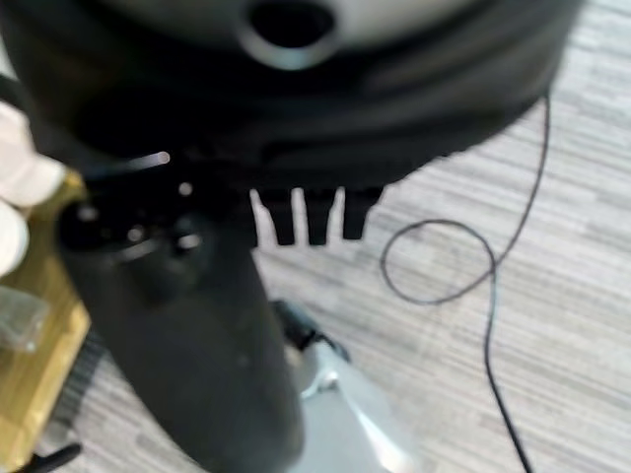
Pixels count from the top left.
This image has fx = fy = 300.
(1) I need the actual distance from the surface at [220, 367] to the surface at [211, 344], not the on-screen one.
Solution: 7 mm
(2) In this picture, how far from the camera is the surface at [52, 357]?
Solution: 477 mm
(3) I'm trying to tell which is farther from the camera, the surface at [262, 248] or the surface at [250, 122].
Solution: the surface at [262, 248]
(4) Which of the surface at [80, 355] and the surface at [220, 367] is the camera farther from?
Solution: the surface at [80, 355]
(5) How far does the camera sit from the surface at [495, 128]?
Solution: 56 mm
